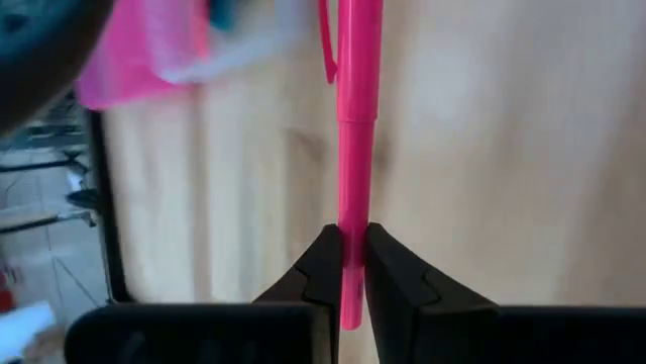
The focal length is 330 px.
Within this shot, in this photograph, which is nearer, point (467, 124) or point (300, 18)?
point (467, 124)

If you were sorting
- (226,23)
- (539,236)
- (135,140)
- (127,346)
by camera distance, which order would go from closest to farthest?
1. (127,346)
2. (539,236)
3. (226,23)
4. (135,140)

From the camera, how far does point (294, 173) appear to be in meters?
0.228

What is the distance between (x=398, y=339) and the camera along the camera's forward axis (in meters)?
0.067

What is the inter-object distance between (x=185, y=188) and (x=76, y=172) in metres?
3.041

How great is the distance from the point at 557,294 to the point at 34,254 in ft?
15.929

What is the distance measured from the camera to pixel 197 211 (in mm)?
321

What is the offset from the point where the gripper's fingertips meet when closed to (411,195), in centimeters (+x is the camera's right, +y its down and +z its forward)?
(3.6, -1.4, 6.7)

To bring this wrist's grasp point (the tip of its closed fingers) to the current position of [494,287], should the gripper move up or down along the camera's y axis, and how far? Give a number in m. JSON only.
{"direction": "down", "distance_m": 0.031}

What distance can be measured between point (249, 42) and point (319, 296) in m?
0.210

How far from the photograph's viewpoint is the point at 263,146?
0.241m

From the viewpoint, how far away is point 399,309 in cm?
6.5

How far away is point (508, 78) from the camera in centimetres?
13.7

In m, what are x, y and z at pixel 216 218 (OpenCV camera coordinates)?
(-0.100, 0.031, 0.302)

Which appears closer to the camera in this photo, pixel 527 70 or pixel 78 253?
pixel 527 70

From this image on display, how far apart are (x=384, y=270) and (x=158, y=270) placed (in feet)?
1.356

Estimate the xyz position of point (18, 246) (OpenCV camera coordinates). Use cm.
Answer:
(-332.0, 65.7, 350.4)

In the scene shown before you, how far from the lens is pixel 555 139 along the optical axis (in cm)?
13.2

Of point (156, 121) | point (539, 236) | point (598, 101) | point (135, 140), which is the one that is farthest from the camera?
point (135, 140)

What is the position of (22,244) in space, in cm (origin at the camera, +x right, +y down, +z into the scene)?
(-330.7, 64.1, 353.6)

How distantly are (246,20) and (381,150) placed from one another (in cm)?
13.2

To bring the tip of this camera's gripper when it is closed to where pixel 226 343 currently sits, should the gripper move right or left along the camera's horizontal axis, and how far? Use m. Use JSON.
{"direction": "left", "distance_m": 0.021}

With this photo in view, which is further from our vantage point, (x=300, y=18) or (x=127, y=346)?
(x=300, y=18)

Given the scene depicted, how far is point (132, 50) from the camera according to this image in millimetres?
314

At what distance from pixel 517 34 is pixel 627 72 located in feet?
0.130

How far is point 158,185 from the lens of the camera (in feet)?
1.182

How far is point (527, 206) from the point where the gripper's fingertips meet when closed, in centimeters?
8.7
